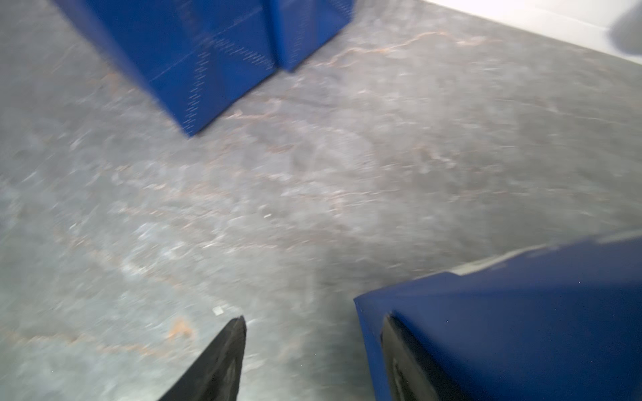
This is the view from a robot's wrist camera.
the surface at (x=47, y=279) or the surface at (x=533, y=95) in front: the surface at (x=47, y=279)
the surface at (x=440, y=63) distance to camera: 25.4 cm
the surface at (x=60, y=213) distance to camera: 18.1 cm
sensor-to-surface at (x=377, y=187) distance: 19.5 cm
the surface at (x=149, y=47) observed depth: 13.9 cm
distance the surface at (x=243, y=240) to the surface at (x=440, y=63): 27.6 cm
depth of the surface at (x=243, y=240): 17.5 cm
